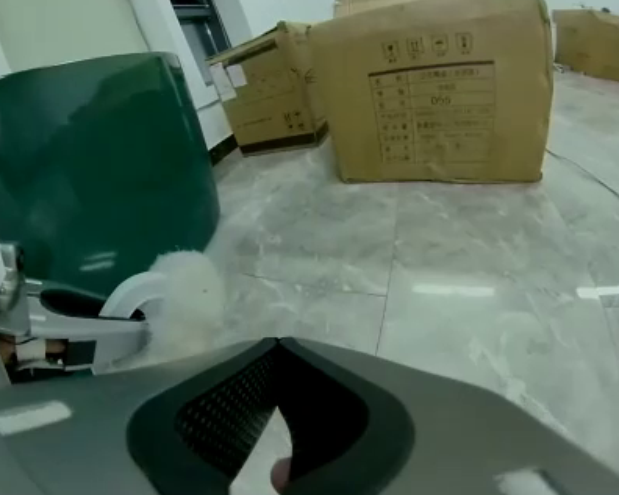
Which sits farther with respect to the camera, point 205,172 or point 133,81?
point 205,172

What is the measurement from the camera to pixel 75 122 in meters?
0.239

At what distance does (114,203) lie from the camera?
34.5 cm

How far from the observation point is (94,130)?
27.5 cm

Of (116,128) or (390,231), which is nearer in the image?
(116,128)

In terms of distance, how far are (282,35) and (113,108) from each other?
70.8 centimetres

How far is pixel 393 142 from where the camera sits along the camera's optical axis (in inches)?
21.82

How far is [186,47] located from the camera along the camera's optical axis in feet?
2.977

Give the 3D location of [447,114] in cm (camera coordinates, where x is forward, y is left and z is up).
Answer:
(45.3, -31.8, 28.9)

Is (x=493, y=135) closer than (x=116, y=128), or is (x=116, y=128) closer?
(x=116, y=128)

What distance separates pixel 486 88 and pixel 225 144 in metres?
1.323

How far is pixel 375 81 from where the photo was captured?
45.8cm

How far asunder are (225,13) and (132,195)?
190.1cm

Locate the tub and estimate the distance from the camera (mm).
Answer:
(67, 169), 246 mm

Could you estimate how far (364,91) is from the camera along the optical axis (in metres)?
0.483

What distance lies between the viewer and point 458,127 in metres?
0.465

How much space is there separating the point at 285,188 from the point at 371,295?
50.8 centimetres

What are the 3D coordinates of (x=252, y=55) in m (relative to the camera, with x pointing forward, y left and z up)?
(0.755, 0.212, 0.766)
